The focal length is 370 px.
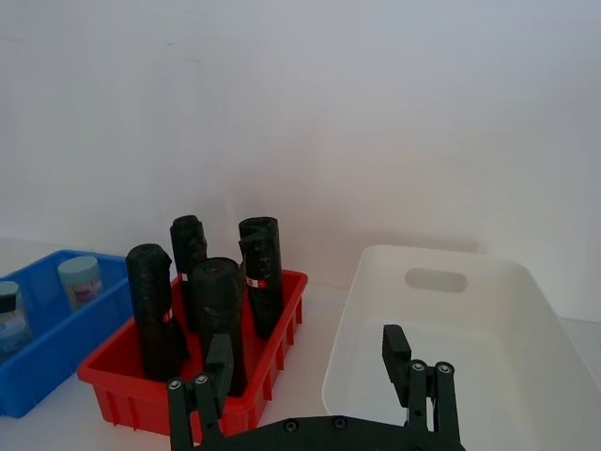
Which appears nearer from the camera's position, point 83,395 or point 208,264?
point 208,264

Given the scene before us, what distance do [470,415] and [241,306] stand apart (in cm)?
25.9

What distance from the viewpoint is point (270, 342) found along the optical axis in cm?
38.8

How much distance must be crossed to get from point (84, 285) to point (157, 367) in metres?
0.192

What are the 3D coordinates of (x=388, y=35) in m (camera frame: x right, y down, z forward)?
(0.113, -0.242, 0.466)

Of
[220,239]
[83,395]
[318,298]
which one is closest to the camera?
[83,395]

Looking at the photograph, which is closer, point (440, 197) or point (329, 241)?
point (440, 197)

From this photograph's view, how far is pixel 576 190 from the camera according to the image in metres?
0.468

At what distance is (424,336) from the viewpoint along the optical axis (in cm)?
48.6

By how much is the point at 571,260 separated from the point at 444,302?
185 millimetres

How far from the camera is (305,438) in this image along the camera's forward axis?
0.110 meters

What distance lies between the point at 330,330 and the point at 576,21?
0.469 metres

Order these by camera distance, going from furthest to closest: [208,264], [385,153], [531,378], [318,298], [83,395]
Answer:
[318,298], [385,153], [83,395], [531,378], [208,264]

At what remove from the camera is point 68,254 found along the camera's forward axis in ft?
1.902

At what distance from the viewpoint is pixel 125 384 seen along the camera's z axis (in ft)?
1.089

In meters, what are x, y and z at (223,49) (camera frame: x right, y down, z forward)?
(-0.109, -0.255, 0.531)

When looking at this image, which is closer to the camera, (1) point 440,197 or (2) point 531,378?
(2) point 531,378

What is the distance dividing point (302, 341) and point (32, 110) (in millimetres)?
626

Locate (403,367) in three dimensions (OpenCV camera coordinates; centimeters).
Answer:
(4.0, 5.5, 14.3)

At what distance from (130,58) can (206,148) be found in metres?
0.181

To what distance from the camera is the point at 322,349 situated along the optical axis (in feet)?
1.554

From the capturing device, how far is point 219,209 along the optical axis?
630 mm

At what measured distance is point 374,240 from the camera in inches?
22.51
